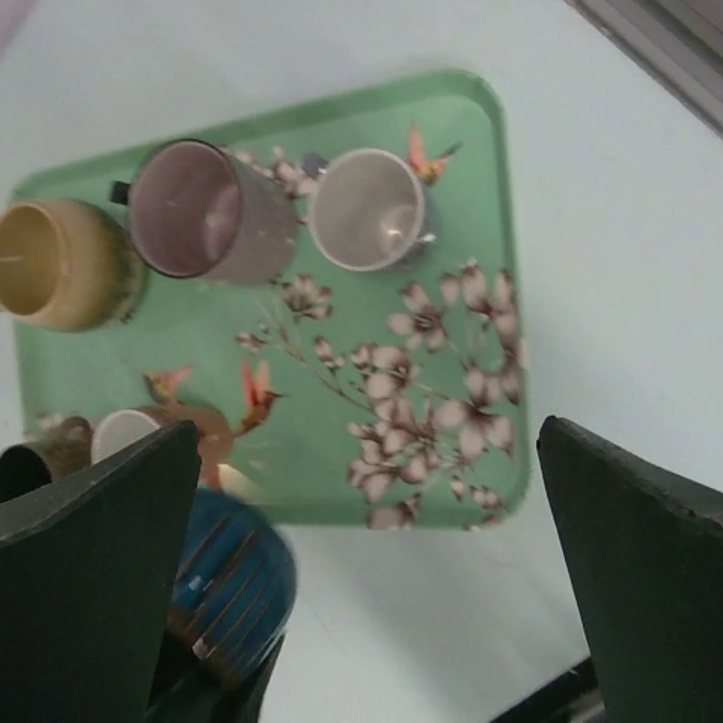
Give the lateral move that would center the gripper on the dark handle at (119, 189). [centimeters] Roughly is fine. Return JSON. Count right as positive. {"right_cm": -17}
Fingertips to the green flowered tray at (393, 428), what's the distance? [centimeters] Roughly is fine. Return JSON. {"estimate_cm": 28}
Sideways move to line up with the mug at (62, 270), please. [centimeters] Roughly is fine. Return JSON. Count right as positive. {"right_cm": -21}
How far to go forward till I'm level with the dark handle at (119, 189)? [centimeters] Roughly is fine. Return JSON. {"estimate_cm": 27}
fingertips to the mug at (62, 270), forward component along the gripper's pointing direction only? [centimeters] Roughly is fine. Return JSON. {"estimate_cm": 23}
